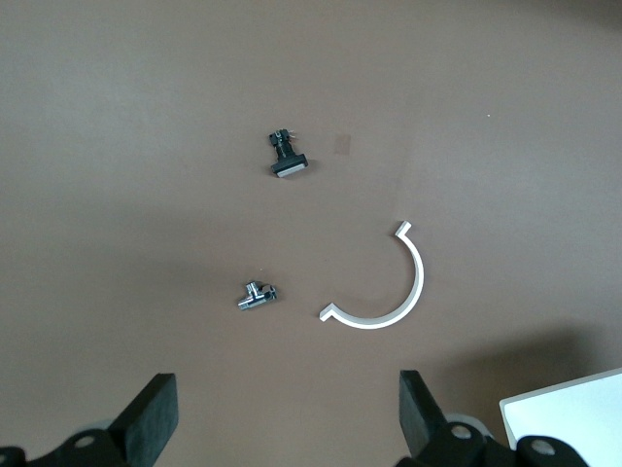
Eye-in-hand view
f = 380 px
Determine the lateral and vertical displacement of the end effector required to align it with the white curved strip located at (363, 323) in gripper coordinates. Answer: right: 8.5cm; down: 10.2cm
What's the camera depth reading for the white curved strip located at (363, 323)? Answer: approximately 56.9cm
